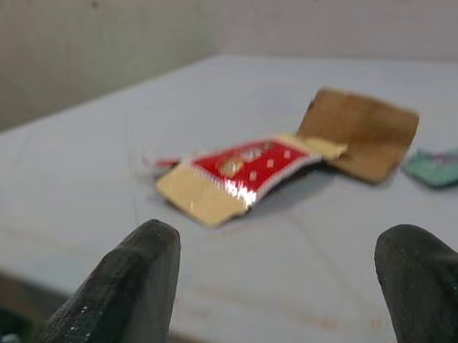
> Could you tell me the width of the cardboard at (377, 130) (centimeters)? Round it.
11
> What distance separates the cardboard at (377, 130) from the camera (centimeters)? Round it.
37
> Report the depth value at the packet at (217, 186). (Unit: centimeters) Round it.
31
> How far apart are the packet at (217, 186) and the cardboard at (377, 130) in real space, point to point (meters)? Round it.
0.17
